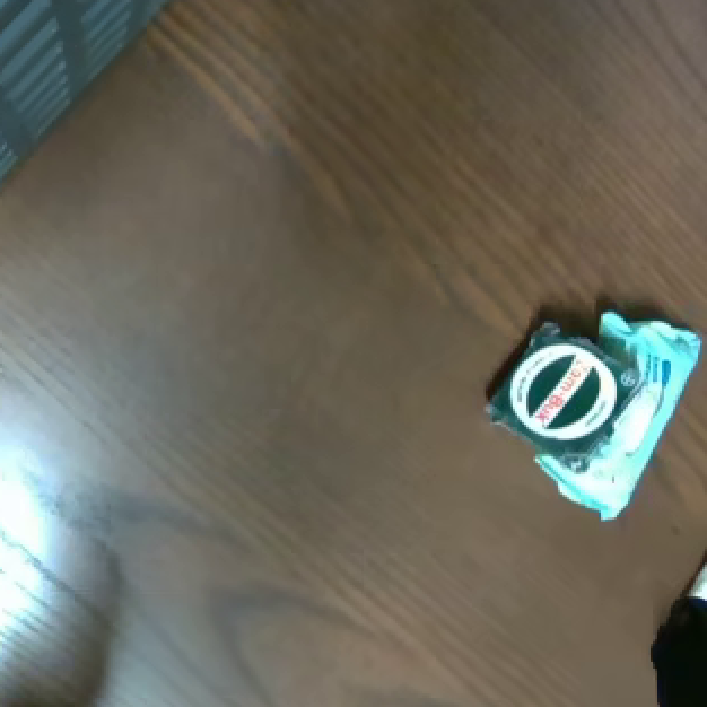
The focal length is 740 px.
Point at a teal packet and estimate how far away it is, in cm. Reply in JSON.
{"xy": [586, 396], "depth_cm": 41.0}
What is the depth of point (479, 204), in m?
0.43
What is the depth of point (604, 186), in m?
0.44
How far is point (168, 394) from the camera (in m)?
0.40
